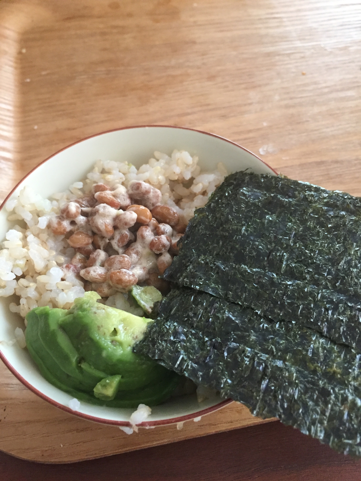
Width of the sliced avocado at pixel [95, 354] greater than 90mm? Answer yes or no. No.
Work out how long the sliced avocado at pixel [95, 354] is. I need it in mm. ~63mm.
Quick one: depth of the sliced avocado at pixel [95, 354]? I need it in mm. ~189mm.
